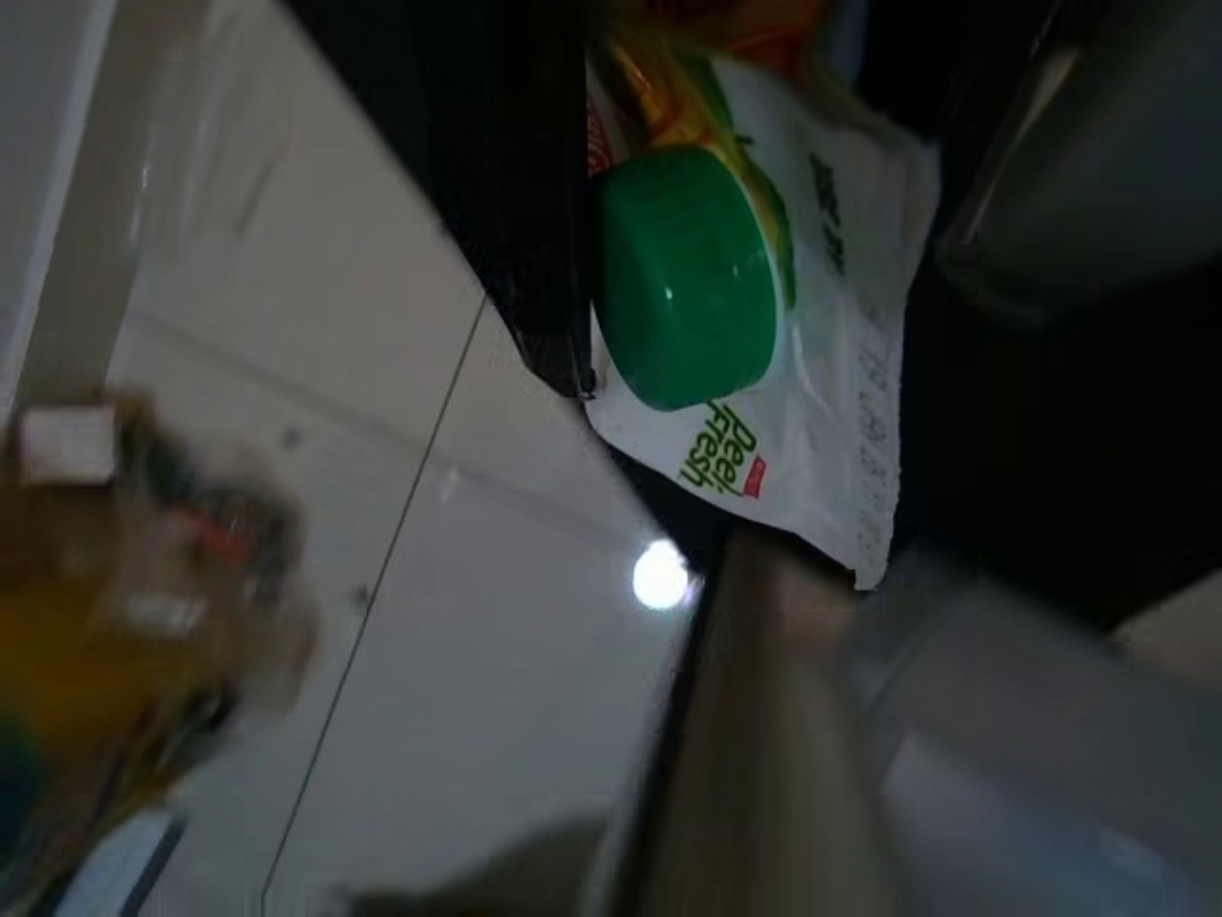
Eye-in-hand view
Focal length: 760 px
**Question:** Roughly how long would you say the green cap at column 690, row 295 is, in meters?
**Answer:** 0.025

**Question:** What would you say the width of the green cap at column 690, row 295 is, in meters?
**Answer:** 0.017

